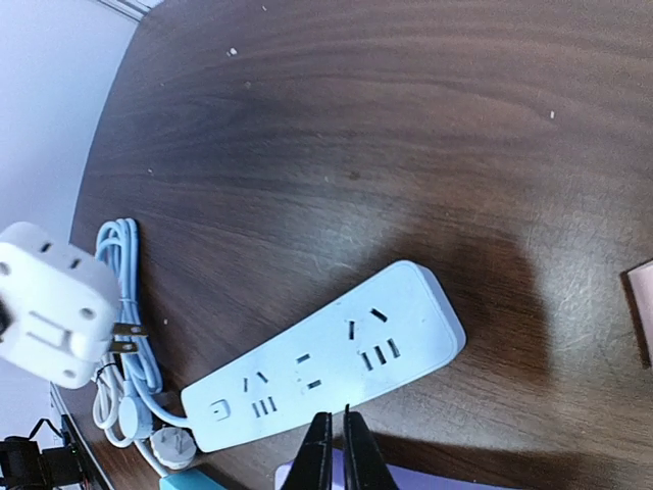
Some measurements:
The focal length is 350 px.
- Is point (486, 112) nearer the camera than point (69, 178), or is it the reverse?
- Should be point (486, 112).
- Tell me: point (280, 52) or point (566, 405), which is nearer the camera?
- Going with point (566, 405).
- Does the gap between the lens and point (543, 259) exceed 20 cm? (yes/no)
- no
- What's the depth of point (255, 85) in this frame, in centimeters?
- I'd say 23.8 cm.
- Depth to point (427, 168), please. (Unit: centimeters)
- 15.8 cm.
